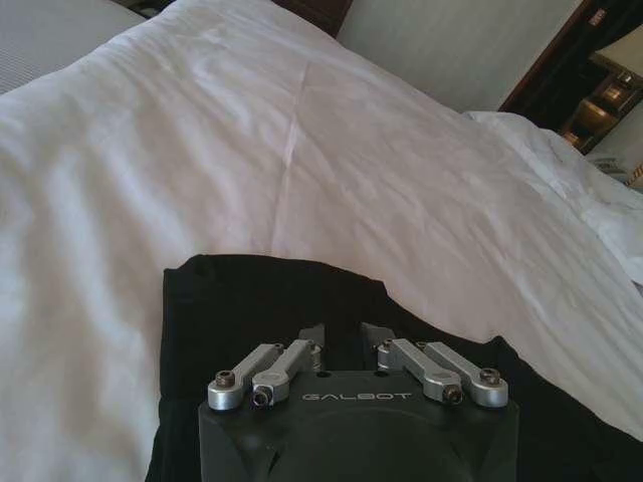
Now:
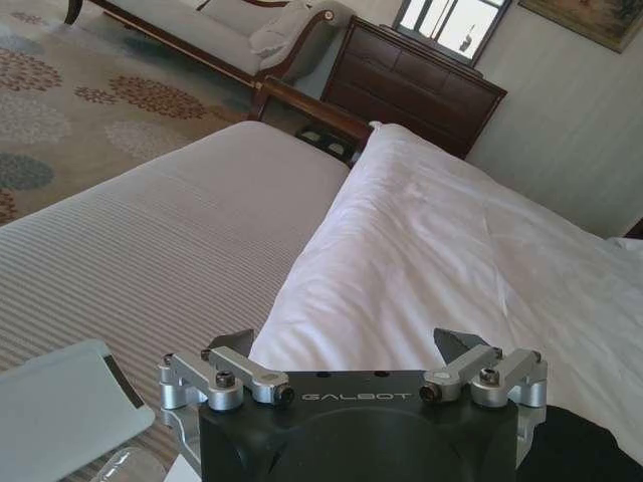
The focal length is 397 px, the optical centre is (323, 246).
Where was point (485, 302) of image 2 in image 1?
[263, 152]
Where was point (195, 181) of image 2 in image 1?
out of view
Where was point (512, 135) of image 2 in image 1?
[384, 14]
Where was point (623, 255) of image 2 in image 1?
[469, 124]
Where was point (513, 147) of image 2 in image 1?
[385, 29]
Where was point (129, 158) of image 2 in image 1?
out of view
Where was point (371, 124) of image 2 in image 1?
out of view
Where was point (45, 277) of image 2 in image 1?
out of view
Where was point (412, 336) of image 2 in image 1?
[106, 189]
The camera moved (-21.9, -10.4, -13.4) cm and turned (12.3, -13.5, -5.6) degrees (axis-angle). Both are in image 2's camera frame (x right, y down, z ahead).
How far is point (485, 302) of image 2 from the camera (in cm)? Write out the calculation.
In image 1: (263, 152)
Lens distortion: small
Corrected for the turn = (263, 152) rotated by (-12.3, 13.5, 5.6) degrees = (363, 239)
Disparity in x = 363 - 485 = -122 px
Pixels from centre = 363 - 323 = 40 px
Depth = (focal length * move right - pixels from centre * move ahead) / disparity = (397 * (-21.9) - 40 * (-13.4)) / (-122) = (-8694.3 - (-536)) / (-122) = -8158.3 / (-122) = 66.9 cm
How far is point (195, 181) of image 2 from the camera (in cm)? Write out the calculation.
In image 1: out of view, so can't triangulate
Depth: about 95.1 cm
